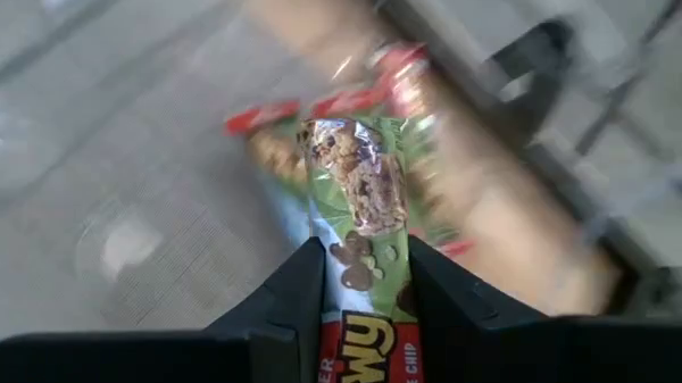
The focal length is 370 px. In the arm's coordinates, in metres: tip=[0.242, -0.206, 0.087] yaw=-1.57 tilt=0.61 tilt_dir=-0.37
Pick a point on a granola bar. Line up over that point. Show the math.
Granola bar: at (355, 192)
Where the gripper would land: (360, 249)
Error right in the image ≈ -0.008 m
Error up in the image ≈ 0.013 m
Image right, in the arm's axes = (cos(yaw), sin(yaw)) = (cos(-1.57), sin(-1.57)) = (0.001, -1.000)
Image up, in the arm's axes = (-sin(yaw), cos(yaw)) = (1.000, 0.001)
Move = error right × image right + error up × image up = -0.008 × (0.001, -1.000) + 0.013 × (1.000, 0.001) = (0.013, 0.008) m
Target = tip + move = (0.242, -0.206) + (0.013, 0.008) = (0.255, -0.198) m
Distance to move = √(0.013² + 0.008²) = 0.015 m
Lined up before moving (within 0.02 m)? 0.015 < 0.02, so yes
